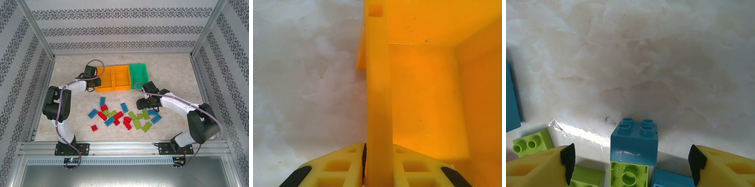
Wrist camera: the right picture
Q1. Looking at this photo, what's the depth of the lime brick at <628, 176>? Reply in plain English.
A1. Estimated at 133 mm.

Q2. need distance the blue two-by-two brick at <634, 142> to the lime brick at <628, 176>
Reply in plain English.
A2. Just about 51 mm.

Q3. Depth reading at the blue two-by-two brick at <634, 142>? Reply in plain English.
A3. The depth is 101 mm.

